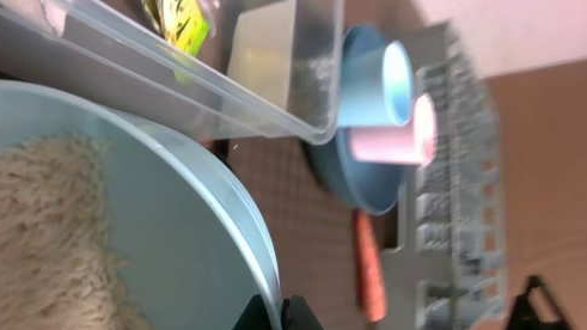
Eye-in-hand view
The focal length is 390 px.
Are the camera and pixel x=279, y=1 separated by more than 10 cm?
yep
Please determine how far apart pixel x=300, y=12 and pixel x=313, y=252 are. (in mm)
around 228 mm
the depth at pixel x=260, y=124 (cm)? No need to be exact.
around 21 cm
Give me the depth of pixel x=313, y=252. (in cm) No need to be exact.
around 39 cm
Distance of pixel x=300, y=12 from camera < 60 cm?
yep
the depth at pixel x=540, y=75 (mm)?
around 1048 mm
